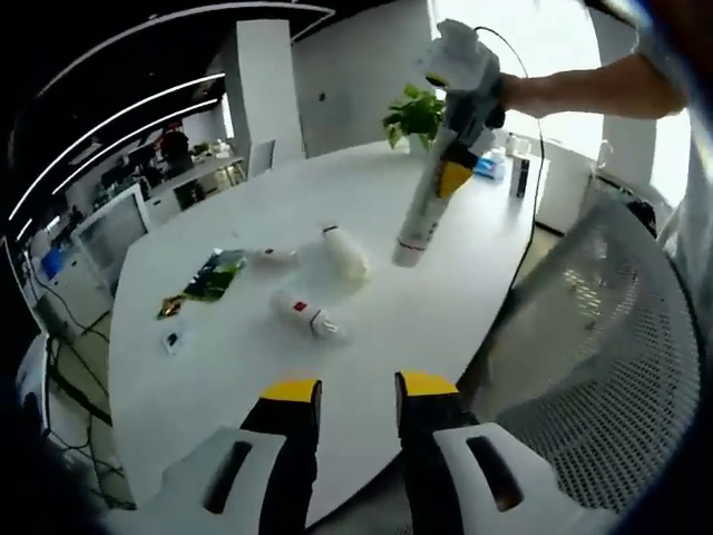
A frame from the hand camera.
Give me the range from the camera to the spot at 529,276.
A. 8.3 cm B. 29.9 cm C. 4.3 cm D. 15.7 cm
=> B
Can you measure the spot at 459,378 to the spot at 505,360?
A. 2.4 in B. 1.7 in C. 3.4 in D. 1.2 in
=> A
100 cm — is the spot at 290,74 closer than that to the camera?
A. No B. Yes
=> A
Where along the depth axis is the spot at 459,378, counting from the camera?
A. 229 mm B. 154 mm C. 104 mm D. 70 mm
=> A
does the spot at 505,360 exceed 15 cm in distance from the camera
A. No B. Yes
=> B
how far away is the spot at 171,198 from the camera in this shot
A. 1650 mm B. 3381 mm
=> A
